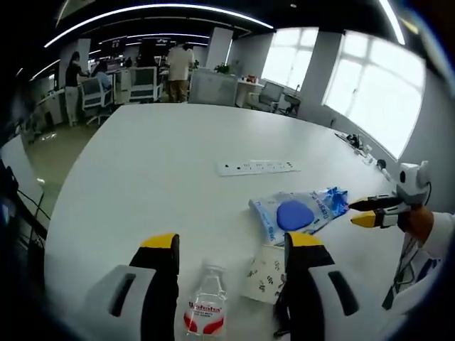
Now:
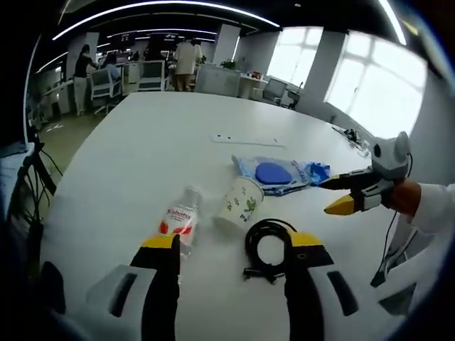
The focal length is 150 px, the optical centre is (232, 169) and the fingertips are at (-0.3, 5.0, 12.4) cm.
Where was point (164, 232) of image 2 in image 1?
[192, 330]
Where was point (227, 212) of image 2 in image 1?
[259, 292]
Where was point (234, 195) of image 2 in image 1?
[266, 272]
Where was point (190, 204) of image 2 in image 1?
[214, 290]
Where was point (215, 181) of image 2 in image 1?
[232, 237]
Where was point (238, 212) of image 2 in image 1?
[272, 291]
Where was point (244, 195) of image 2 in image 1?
[278, 270]
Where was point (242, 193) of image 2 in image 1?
[275, 269]
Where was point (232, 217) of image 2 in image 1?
[267, 297]
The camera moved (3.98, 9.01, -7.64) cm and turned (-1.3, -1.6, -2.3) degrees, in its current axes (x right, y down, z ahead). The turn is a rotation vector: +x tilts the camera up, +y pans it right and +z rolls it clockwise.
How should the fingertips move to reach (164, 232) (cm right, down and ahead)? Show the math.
Match in image 1: (192, 330)
Lens distortion: too large to triangulate
Depth ≈ 16.5 cm
Right of the camera ≈ -8.6 cm
Down from the camera ≈ 8.1 cm
Offset = (right, down, depth) − fingertips = (-8.6, 8.1, 16.5) − (-0.3, 5.0, 12.4) = (-8.3, 3.1, 4.1) cm
Between the fingers? no
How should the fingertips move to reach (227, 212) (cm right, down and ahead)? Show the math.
Match in image 1: (259, 292)
Lens distortion: too large to triangulate
Depth ≈ 21.5 cm
Right of the camera ≈ -0.8 cm
Down from the camera ≈ 6.3 cm
Offset = (right, down, depth) − fingertips = (-0.8, 6.3, 21.5) − (-0.3, 5.0, 12.4) = (-0.5, 1.3, 9.1) cm
Between the fingers? no
